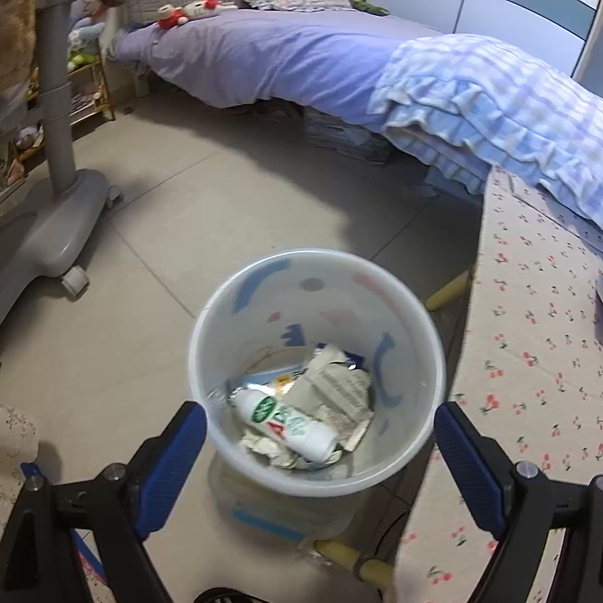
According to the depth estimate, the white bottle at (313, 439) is 269 mm from the camera.
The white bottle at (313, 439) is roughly 36 mm across.
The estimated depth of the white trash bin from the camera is 300 mm.
